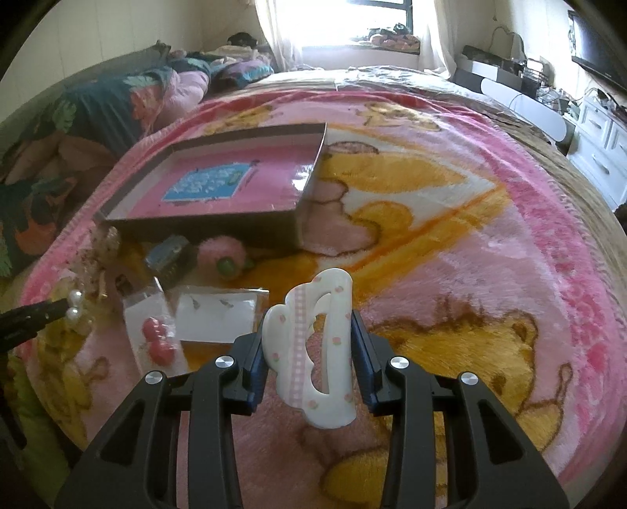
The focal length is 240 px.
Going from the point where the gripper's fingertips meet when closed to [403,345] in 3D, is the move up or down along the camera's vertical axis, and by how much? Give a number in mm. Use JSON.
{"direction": "down", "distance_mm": 20}

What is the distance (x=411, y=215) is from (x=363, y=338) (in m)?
0.174

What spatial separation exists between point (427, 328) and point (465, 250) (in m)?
0.095

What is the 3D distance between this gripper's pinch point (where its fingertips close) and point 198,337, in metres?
0.081

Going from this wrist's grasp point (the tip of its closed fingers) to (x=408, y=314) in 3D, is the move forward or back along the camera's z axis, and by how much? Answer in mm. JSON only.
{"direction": "forward", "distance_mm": 27}

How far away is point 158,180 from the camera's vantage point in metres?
0.348

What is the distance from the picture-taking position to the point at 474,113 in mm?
486

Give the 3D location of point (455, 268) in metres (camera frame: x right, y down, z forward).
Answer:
(0.123, 0.009, 0.178)

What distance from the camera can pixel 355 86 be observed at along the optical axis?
0.615m

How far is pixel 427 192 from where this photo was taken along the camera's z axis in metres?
0.249

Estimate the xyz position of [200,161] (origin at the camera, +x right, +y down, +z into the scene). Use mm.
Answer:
(-192, -166, 364)

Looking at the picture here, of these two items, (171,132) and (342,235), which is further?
(171,132)

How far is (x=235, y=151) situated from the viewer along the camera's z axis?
37.0 cm

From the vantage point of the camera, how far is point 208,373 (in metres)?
0.067

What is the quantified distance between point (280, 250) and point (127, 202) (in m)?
0.290

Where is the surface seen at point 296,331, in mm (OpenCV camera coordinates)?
(-6, 31, 97)

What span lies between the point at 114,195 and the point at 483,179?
1.794 ft

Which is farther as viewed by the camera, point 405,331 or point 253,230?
point 253,230

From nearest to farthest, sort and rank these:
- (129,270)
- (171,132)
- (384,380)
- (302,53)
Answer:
(384,380)
(129,270)
(171,132)
(302,53)

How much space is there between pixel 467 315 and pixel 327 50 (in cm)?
293.6

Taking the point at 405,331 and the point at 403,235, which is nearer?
the point at 405,331

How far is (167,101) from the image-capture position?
55.0 centimetres

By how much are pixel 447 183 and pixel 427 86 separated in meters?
0.939

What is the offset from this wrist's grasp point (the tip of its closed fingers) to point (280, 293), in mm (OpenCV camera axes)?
(-24, -9, 49)

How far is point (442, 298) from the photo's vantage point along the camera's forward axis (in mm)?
160

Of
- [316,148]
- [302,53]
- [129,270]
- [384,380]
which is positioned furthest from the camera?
[302,53]

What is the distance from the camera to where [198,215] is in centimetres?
18.9
